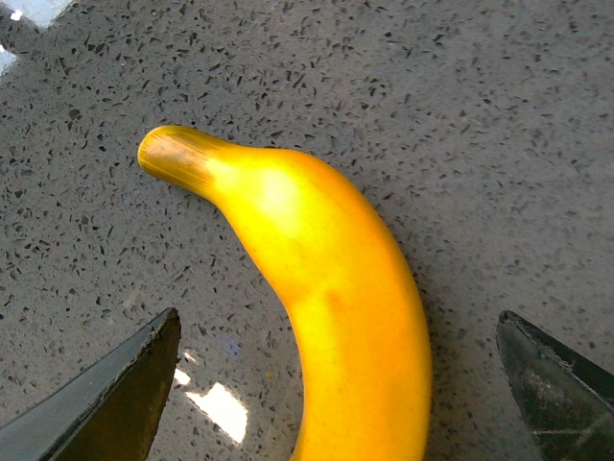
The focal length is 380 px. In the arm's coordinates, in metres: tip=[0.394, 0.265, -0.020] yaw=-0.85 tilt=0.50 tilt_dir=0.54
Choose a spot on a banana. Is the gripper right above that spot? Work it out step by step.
Banana: pixel (324, 250)
Spot straight below the gripper: (337, 320)
Offset right in the picture ≈ -0.005 m
Offset up in the picture ≈ 0.020 m
Picture right, in the arm's axes = (cos(yaw), sin(yaw)) = (cos(-0.85), sin(-0.85)) = (0.660, -0.751)
Picture up, in the arm's axes = (-sin(yaw), cos(yaw)) = (0.751, 0.660)
Move = offset right · picture right + offset up · picture up = -0.005 · (0.660, -0.751) + 0.020 · (0.751, 0.660) = (0.012, 0.017) m
New position = tip + move = (0.394, 0.265) + (0.012, 0.017) = (0.406, 0.282) m
Length of the move = √(0.012² + 0.017²) = 0.021 m
Lined up (within 0.02 m)? 0.021 ≥ 0.02, so no
